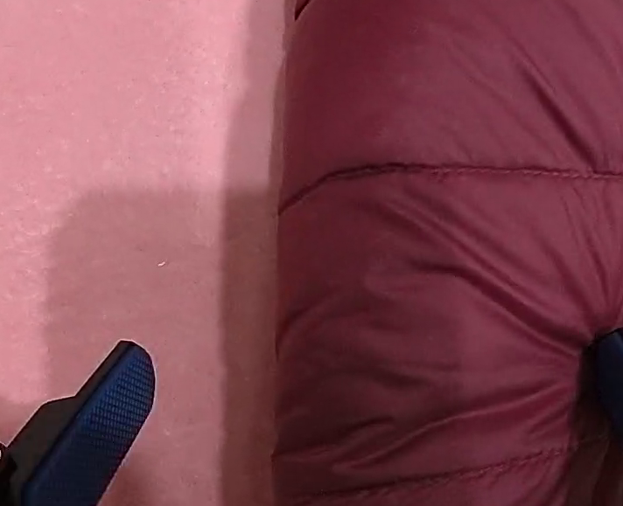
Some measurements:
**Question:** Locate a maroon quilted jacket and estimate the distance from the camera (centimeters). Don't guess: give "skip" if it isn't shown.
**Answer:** (589, 140), 9.8 centimetres

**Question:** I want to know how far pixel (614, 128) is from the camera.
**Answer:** I'd estimate 9.8 centimetres.

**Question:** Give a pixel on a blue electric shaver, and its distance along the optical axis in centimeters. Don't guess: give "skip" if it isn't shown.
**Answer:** skip

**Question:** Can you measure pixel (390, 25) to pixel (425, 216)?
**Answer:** Somewhere around 4.2 centimetres.

